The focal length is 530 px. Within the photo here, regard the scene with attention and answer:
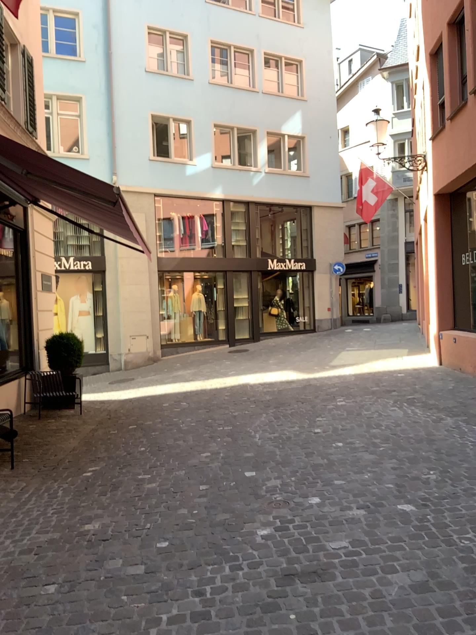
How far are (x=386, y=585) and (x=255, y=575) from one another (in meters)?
0.63

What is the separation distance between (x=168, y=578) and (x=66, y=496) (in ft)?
5.87

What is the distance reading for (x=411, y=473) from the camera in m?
3.94

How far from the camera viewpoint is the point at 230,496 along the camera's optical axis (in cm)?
383

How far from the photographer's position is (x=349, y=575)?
2564mm

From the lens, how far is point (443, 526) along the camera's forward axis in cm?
304

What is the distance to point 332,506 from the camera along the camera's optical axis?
345cm

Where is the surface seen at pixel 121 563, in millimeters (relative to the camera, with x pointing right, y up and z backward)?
(-647, -1362, -2922)

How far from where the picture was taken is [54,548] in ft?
10.6

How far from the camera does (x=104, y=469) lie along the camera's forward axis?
15.9 ft

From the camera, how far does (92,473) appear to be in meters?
4.73

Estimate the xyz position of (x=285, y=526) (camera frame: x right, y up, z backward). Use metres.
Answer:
(0.28, -1.27, -3.20)

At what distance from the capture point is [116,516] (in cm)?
366

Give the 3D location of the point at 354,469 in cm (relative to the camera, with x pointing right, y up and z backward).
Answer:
(91, -120, -416)
